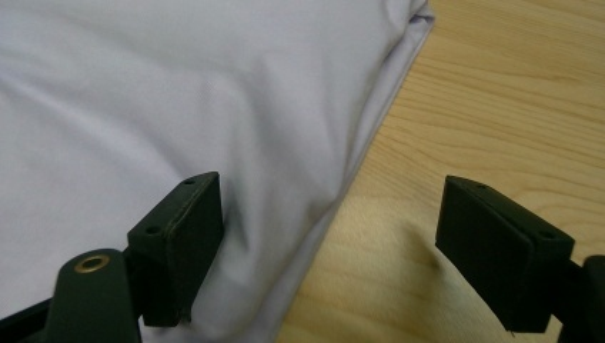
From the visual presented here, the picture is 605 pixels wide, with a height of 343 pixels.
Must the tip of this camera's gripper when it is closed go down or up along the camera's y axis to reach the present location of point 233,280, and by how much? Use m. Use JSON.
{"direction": "down", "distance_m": 0.025}

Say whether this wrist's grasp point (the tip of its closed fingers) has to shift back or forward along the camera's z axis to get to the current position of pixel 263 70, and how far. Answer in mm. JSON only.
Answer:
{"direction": "forward", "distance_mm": 29}

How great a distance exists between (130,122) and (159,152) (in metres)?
0.02

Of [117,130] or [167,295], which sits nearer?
[167,295]

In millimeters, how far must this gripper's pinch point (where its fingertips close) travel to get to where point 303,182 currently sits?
10

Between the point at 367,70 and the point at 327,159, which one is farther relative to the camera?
the point at 367,70

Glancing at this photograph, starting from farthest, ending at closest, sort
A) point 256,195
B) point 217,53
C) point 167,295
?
point 217,53
point 256,195
point 167,295

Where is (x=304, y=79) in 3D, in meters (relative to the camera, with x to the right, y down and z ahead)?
(0.001, -0.041, 0.139)

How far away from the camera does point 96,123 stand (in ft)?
0.42

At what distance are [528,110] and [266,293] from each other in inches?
5.35

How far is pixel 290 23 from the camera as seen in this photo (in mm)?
157

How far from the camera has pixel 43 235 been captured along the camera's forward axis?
108mm

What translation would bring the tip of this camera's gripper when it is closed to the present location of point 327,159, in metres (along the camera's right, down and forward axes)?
(0.001, -0.011, 0.010)

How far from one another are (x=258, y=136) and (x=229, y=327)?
2.72 inches

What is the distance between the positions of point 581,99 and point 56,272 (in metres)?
0.22

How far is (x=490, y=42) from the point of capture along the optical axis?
0.523 feet

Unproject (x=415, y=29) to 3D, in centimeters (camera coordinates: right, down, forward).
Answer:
(6.1, -7.6, 16.5)

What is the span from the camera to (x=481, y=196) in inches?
2.99

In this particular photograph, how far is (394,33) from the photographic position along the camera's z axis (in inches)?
6.11

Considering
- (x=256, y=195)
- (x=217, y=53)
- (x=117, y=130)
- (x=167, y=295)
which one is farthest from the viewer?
(x=217, y=53)

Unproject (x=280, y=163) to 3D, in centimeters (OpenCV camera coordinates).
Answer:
(-0.8, -0.3, 11.9)

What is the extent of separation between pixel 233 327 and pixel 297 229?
0.121 ft

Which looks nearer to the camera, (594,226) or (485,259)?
(485,259)

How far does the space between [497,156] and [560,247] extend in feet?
0.25

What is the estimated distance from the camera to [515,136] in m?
0.13

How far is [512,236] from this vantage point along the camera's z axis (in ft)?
0.21

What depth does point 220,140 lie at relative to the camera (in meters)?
0.12
